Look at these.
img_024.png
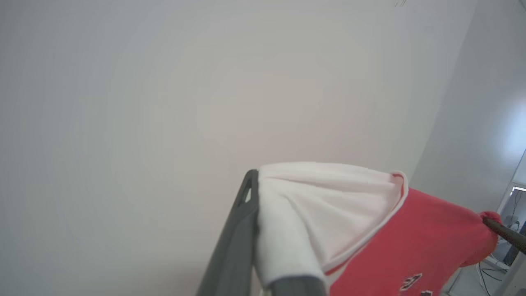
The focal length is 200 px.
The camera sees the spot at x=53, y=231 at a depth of 29.9 cm.
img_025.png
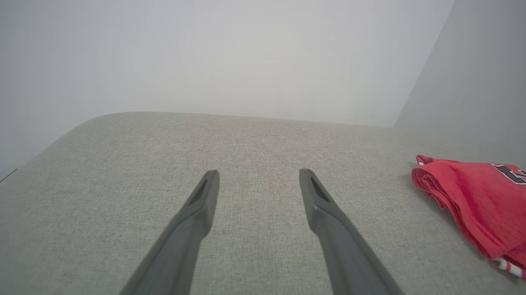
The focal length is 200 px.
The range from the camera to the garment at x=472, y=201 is 22.7 cm.
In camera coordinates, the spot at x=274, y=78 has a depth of 61.1 cm.
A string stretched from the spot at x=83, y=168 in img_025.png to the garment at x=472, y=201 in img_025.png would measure 49.9 cm.
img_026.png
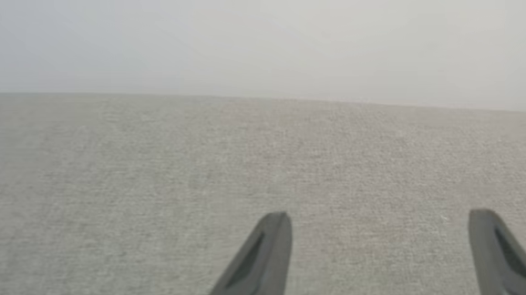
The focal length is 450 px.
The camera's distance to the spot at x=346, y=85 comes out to 57.9 cm.
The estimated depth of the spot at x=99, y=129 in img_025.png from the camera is 36.9 cm.
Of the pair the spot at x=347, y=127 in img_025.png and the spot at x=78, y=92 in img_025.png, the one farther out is the spot at x=78, y=92 in img_025.png.
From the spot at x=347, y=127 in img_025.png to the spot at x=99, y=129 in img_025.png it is 50.1 cm.
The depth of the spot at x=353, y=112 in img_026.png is 35.2 cm.
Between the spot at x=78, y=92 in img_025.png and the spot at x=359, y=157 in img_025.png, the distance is 77.6 cm.
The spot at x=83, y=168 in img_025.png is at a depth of 26.8 cm.
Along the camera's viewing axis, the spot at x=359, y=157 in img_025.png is 33.0 cm out.
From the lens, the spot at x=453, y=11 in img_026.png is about 51.8 cm away.
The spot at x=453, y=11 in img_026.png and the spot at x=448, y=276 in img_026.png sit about 42.4 cm from each other.
